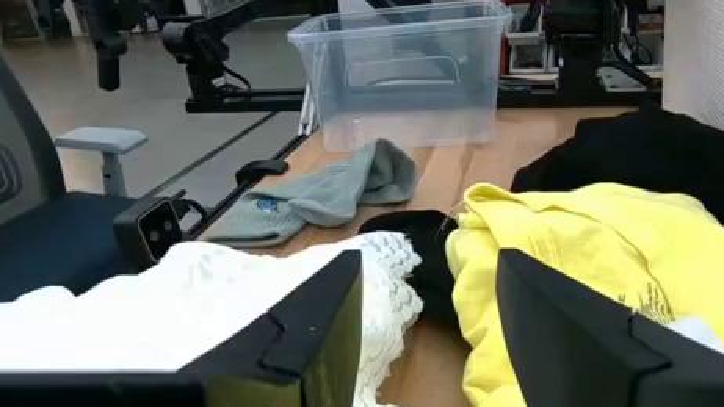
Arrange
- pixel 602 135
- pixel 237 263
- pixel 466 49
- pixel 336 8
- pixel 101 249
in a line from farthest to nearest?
pixel 101 249
pixel 336 8
pixel 466 49
pixel 602 135
pixel 237 263

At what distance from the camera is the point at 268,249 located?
43.7 centimetres

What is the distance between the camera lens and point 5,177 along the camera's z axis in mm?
1280

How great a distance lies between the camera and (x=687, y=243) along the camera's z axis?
0.832ft

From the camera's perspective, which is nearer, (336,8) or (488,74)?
(488,74)

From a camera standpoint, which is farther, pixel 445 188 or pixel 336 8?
pixel 336 8

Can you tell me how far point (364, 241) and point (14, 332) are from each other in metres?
0.193

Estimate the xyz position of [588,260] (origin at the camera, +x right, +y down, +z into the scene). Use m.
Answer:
(0.116, 0.029, 0.256)

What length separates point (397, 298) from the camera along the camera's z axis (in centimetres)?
27.8

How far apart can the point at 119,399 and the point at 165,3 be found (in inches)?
35.47

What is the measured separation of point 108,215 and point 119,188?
175mm

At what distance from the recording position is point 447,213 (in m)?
0.457

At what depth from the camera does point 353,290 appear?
0.088m

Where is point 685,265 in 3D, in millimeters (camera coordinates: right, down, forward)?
(161, 31, 246)

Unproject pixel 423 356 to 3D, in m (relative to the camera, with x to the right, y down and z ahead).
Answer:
(0.037, 0.091, 0.304)

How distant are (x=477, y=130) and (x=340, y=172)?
7.56 inches

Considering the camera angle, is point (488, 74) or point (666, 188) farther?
point (488, 74)

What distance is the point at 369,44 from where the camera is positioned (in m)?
0.556

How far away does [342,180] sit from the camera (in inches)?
19.37

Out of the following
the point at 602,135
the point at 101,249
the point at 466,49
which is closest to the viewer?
the point at 602,135

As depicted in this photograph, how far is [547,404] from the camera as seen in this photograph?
81mm

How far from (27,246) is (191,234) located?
858mm

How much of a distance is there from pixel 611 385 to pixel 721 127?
453 mm
